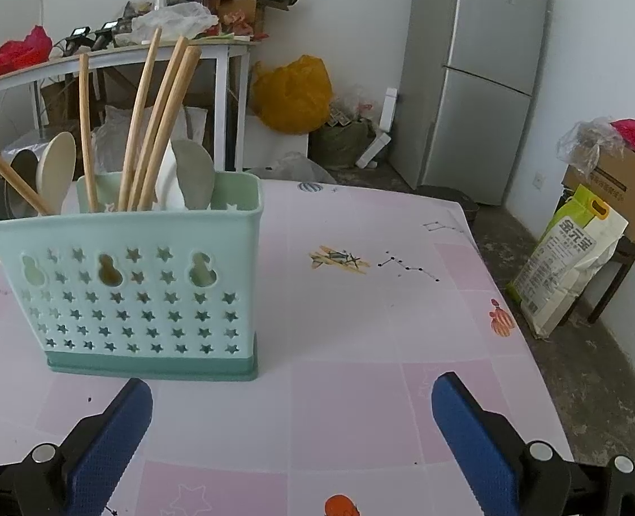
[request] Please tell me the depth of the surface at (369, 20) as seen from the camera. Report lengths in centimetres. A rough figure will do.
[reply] About 178 centimetres.
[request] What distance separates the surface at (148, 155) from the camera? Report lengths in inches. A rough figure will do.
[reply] About 8 inches.
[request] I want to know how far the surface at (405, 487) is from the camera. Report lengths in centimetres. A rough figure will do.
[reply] About 20 centimetres.
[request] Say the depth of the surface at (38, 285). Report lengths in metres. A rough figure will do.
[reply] About 0.18 metres.
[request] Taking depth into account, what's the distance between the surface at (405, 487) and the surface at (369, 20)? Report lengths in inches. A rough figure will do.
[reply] About 90 inches.
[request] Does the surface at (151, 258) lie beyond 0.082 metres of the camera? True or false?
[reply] True.
